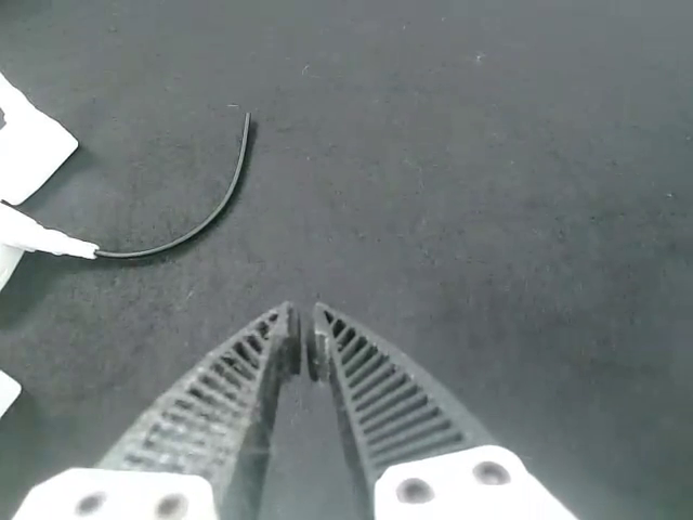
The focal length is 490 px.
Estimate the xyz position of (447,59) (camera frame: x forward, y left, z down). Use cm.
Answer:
(28.9, -6.3, -11.3)

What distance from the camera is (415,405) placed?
9.3cm

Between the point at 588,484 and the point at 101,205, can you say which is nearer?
the point at 588,484

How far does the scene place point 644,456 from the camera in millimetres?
196

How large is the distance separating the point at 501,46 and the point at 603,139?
0.268 feet

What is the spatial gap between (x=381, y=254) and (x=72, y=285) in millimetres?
154

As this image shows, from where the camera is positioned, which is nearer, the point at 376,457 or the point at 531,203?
the point at 376,457

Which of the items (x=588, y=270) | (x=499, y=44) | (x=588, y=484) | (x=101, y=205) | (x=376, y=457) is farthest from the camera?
(x=499, y=44)

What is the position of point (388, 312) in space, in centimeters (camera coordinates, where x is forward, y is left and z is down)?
(22.8, -2.2, 2.8)

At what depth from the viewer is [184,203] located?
261 mm

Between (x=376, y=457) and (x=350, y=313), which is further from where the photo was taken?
(x=350, y=313)

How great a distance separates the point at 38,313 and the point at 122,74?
153mm

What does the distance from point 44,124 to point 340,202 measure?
0.162m

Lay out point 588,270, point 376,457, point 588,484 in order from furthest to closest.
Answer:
point 588,270 > point 588,484 > point 376,457

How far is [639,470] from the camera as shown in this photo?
0.637ft

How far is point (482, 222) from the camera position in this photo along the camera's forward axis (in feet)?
0.798

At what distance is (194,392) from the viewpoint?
0.096 m

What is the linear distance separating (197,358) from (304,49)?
193 mm

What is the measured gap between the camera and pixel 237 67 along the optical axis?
0.979ft

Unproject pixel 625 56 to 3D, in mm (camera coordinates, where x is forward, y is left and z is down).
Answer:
(280, -161, -111)

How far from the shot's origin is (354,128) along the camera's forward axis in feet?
0.896

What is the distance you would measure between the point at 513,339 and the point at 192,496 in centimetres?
17.7

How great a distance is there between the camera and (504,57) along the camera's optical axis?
0.286 metres
